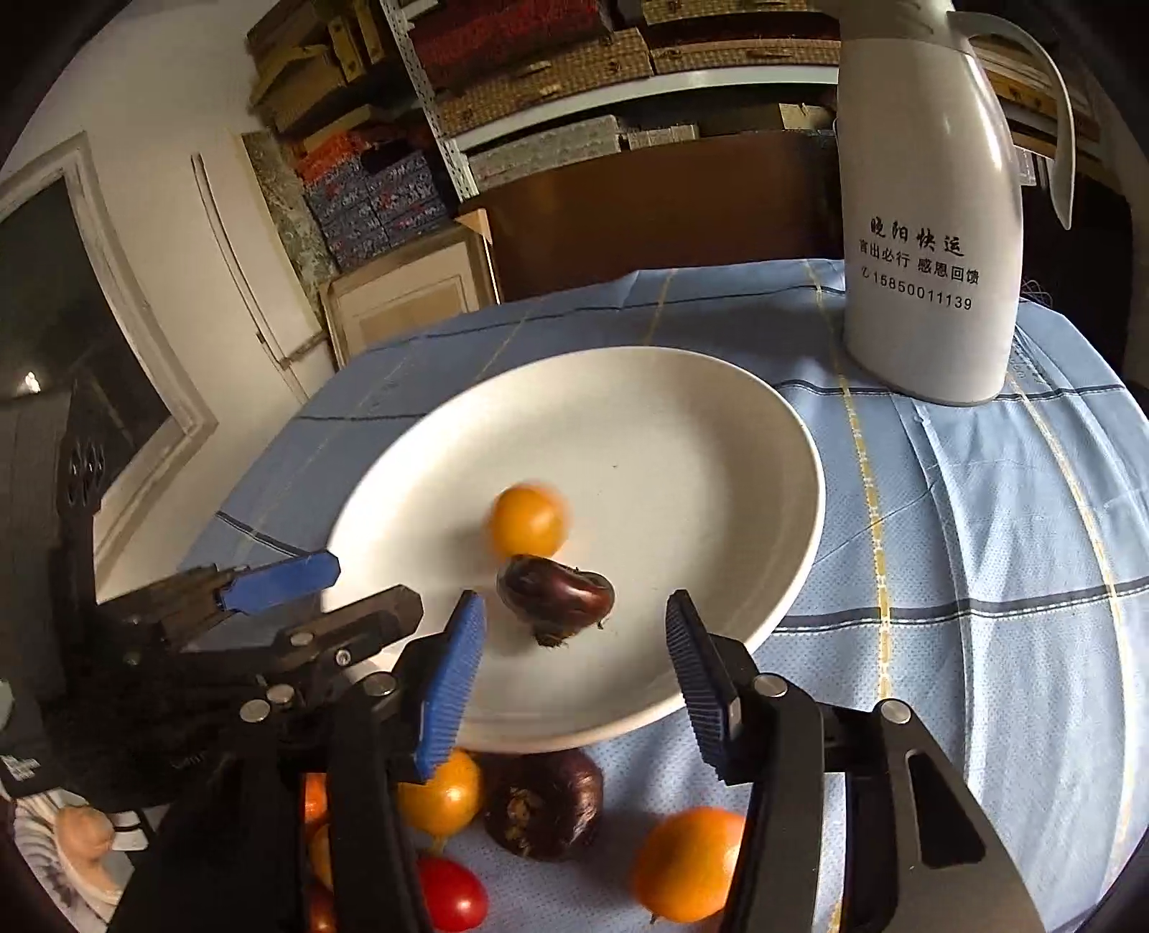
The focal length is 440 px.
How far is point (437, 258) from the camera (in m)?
1.027
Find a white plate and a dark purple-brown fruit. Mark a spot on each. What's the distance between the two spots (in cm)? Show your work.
White plate: at (688, 474), depth ≈ 22.9 cm
Dark purple-brown fruit: at (560, 601), depth ≈ 15.8 cm
Offset in the image plane ≈ 8.1 cm
Depth offset = 22.9 − 15.8 = 7.1 cm
Total distance = √(offset in the image plane² + depth offset²) = √(8.1² + 7.1²) = 10.8 cm
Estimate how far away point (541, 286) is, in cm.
105.7
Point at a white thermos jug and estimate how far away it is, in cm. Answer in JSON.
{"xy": [907, 222], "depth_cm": 16.1}
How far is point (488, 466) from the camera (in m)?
0.282
